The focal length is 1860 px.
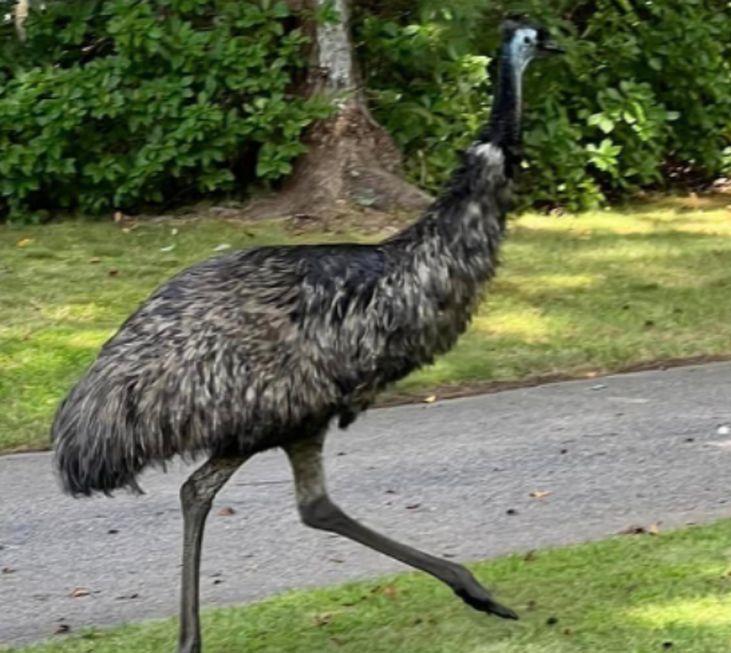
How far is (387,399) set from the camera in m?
10.5

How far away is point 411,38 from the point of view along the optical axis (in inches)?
571

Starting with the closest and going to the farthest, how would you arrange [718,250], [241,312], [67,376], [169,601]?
[241,312], [169,601], [67,376], [718,250]

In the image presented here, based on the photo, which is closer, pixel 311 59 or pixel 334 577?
pixel 334 577

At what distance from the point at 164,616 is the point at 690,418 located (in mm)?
3748

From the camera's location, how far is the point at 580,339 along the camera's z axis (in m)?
11.3

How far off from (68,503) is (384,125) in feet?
22.6

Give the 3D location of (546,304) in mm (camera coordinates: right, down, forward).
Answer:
(1178, -143, 12046)

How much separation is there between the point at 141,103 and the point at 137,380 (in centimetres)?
863

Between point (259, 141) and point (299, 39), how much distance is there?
2.71 feet

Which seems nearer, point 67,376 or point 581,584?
point 581,584

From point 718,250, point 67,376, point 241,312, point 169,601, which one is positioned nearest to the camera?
point 241,312

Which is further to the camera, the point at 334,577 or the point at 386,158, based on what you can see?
the point at 386,158

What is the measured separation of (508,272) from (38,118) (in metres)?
3.78

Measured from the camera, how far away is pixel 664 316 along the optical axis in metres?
11.8

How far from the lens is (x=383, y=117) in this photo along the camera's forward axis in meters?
14.8

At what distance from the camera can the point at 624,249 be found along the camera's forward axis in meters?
13.5

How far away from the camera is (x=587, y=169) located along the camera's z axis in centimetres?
1538

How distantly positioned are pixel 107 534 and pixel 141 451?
8.10ft

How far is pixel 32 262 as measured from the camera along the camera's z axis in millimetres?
12863

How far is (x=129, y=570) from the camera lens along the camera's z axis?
7.33 meters

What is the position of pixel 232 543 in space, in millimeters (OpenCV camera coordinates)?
(-547, 893, 7614)

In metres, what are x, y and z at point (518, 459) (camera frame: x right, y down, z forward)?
(0.73, 0.63, 8.84)
